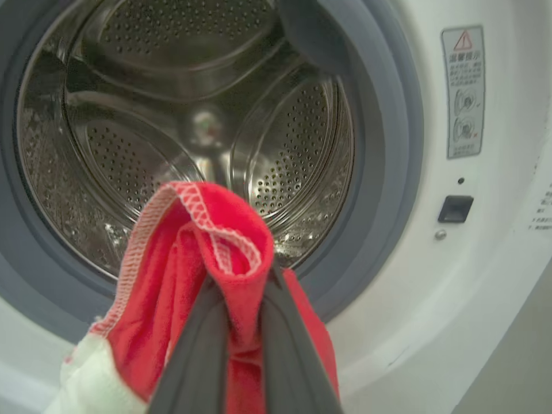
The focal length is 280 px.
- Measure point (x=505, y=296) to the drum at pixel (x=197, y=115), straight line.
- 0.525 m
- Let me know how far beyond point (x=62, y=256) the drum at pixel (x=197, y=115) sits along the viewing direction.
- 0.283 m
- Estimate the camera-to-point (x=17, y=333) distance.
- 0.217 m
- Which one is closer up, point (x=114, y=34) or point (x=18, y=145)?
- point (x=18, y=145)
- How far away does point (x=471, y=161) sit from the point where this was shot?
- 0.222 m
